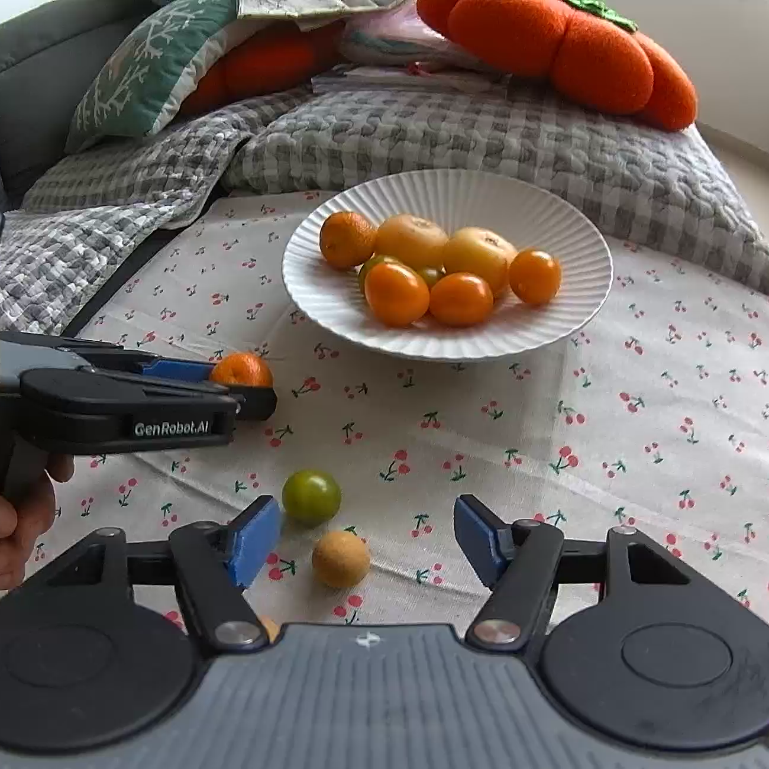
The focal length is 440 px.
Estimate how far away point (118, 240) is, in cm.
34.7
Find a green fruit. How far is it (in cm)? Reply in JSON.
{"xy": [312, 495], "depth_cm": 19.7}
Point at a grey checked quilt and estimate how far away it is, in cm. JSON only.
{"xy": [650, 188], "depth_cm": 28.2}
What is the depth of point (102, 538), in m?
0.079
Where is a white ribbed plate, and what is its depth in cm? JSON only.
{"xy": [525, 215], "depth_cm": 29.2}
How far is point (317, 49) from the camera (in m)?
0.494
